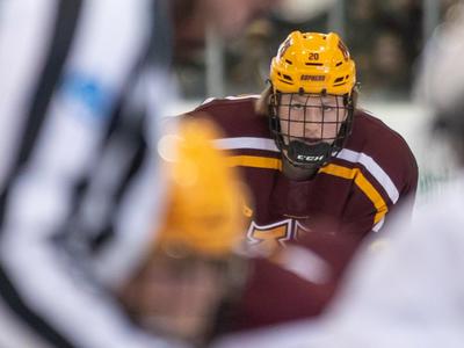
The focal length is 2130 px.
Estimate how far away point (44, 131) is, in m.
3.150
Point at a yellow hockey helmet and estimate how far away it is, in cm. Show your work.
Location: (201, 194)
Edges: (189, 120), (210, 256)
Size in pixels = sqrt((210 - 189)^2 + (256 - 120)^2) = 138 px
Actual size: about 21.2 cm
Depth = focal length * actual size / size in pixels = 2130 * 21.2 / 138 = 327.2 cm
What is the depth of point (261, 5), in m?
3.268
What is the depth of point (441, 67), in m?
3.289
